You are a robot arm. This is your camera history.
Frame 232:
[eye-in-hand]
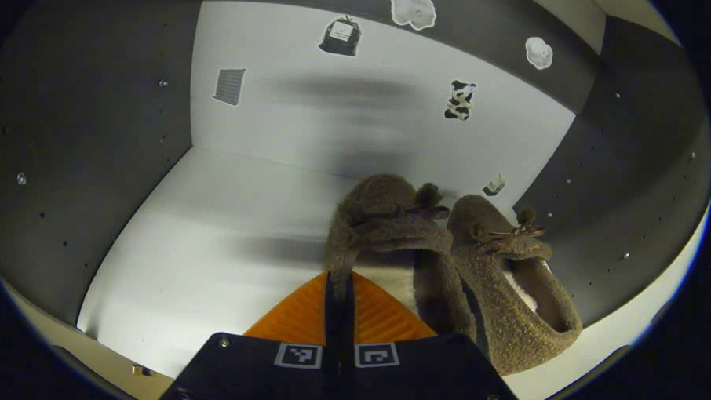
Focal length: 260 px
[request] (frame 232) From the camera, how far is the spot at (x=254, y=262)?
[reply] About 0.182 m from the camera.
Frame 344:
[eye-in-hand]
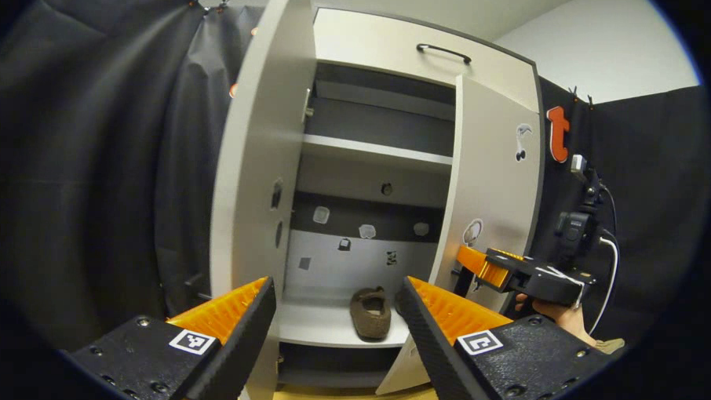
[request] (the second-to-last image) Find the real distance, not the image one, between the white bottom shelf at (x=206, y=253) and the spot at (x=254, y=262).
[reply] Estimated: 0.040 m.
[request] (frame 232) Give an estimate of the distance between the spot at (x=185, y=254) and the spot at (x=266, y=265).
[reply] Estimated: 0.068 m.
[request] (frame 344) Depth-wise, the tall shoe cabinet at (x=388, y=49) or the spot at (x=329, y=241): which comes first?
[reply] The tall shoe cabinet at (x=388, y=49).
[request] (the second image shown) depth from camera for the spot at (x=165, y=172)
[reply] Around 0.528 m.
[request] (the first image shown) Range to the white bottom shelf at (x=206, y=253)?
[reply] Close to 0.171 m.
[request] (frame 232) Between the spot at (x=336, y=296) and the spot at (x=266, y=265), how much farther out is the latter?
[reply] About 0.065 m further away.
